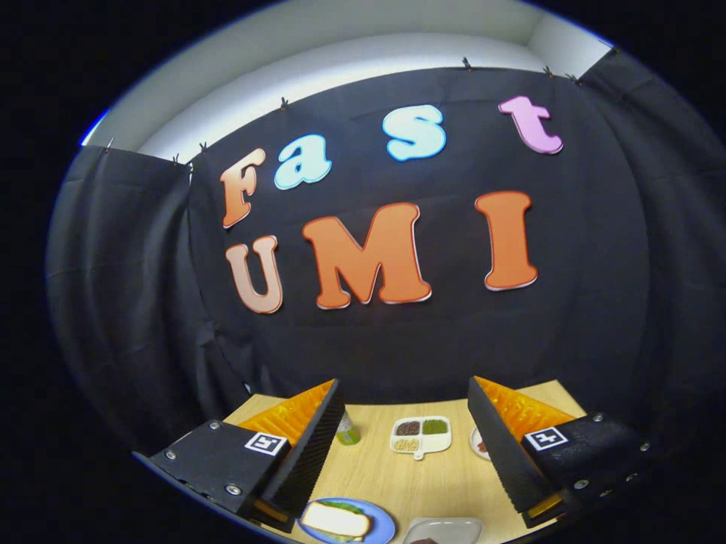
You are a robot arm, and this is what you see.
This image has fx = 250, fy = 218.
Prompt: Guess how far the small green-topped bottle @ (348, 431) is from the lens. (Unit: cm) Just the number.
Response: 51.0

Prompt: Guess how far the white divided dish @ (420, 436) is from the lens. (Unit: cm) Just the number.
Response: 50.2

Prompt: Guess how far point (435, 384) is from the lens. (Unit: cm) Just the number.
Response: 72.6

Prompt: Guess how far point (254, 378) is from the lens. (Unit: cm) Just the number.
Response: 111.1

